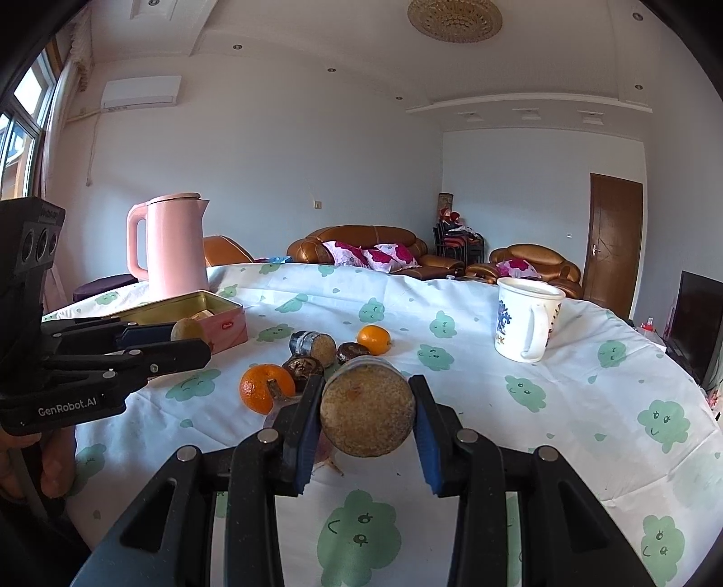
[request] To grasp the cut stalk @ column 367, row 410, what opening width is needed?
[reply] Somewhere near 35 mm.
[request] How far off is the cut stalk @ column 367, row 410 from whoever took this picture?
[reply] I'd say 96 mm.
